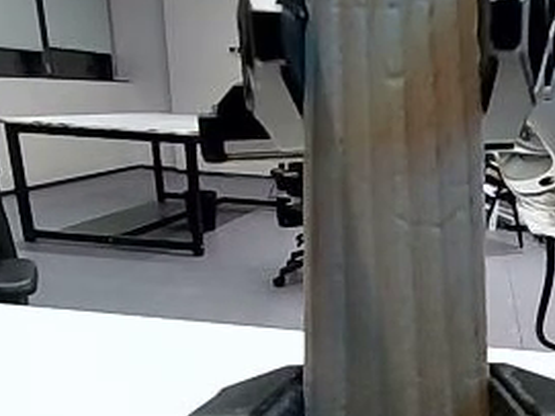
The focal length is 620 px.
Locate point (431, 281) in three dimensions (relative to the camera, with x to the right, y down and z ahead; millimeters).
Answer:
(22, 10, 89)

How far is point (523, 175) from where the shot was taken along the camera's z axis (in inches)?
10.71

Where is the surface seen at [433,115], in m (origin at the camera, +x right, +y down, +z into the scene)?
(0.023, -0.014, 0.095)

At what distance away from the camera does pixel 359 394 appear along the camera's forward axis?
8.5 centimetres

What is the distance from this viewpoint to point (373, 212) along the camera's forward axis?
3.65 inches

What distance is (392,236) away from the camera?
3.58 inches

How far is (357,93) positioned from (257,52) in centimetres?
3.0

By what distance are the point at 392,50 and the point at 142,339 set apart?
0.59m

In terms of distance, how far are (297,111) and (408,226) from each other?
0.138 ft

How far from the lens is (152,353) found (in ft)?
2.01

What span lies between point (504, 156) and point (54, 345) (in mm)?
503

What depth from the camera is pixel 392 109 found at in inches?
3.79

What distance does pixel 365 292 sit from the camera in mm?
89

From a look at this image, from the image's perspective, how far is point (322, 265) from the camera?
9.1 cm

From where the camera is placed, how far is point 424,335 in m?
0.09

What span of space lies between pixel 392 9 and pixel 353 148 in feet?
0.08

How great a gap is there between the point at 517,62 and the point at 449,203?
43 mm

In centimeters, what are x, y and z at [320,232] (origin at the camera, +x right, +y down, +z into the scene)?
(0.6, 0.4, 9.2)
